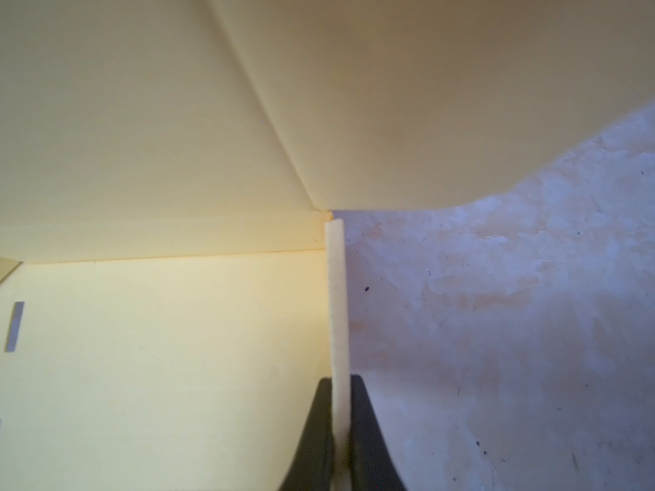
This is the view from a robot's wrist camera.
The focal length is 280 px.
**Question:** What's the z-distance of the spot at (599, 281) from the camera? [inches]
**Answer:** About 7.4 in.

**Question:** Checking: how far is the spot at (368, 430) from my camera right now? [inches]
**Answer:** About 2.7 in.

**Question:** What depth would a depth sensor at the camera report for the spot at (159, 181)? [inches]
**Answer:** About 2.6 in.

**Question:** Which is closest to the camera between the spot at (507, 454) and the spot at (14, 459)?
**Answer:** The spot at (14, 459).

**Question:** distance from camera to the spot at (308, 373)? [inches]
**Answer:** About 4.7 in.

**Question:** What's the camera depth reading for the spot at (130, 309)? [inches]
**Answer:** About 5.5 in.

